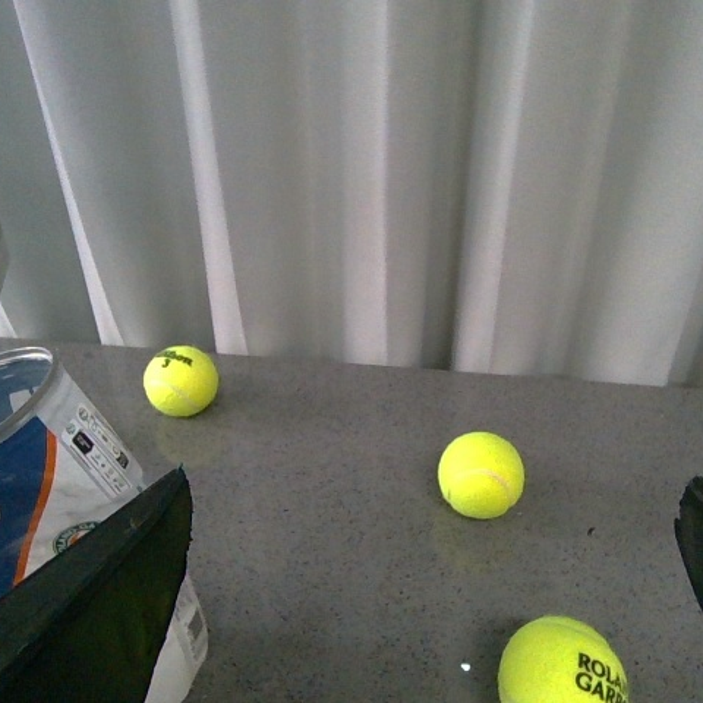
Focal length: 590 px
jaw tip to the can distance (inches)	6.9
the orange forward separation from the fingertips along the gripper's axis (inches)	No orange visible
